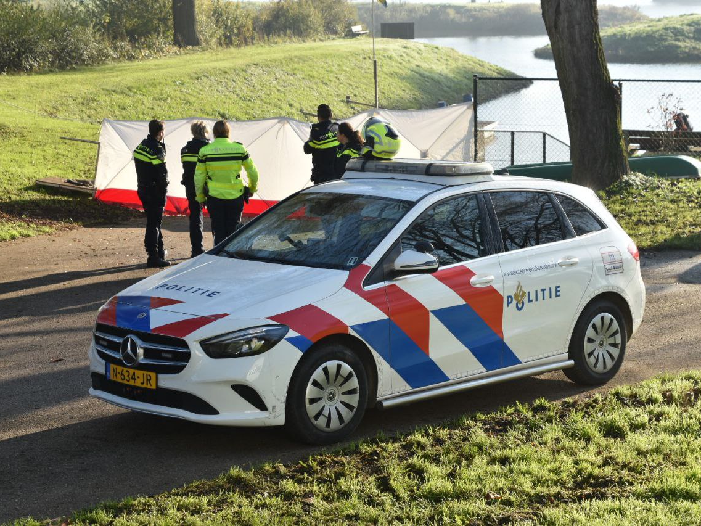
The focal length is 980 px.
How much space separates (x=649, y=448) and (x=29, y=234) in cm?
1156

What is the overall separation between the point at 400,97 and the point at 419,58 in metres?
12.0

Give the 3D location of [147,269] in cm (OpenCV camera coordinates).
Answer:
(-265, 9, 1277)

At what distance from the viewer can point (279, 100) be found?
118 feet

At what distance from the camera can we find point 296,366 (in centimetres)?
588

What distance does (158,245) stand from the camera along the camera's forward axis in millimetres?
12915

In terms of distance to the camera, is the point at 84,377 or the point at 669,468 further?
the point at 84,377

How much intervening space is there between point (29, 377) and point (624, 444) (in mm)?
4654

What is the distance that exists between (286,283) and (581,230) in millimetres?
2603

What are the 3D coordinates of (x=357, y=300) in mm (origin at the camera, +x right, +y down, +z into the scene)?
(43, 236, 6160)

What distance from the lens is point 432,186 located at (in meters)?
7.08

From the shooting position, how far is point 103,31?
4010 centimetres

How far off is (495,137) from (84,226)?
1069 centimetres

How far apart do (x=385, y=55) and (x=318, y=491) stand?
48.7 metres

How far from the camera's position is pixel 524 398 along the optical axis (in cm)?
736

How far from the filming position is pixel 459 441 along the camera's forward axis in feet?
20.0

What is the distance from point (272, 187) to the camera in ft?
56.7

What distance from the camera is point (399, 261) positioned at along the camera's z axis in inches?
250

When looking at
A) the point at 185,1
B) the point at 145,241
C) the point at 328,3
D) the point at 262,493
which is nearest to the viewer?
the point at 262,493

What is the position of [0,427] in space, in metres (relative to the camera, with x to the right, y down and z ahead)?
(-2.36, 1.11, 6.64)

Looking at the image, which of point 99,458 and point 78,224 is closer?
point 99,458

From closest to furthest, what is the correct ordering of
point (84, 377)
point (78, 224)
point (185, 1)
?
point (84, 377) → point (78, 224) → point (185, 1)

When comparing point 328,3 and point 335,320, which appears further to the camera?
point 328,3
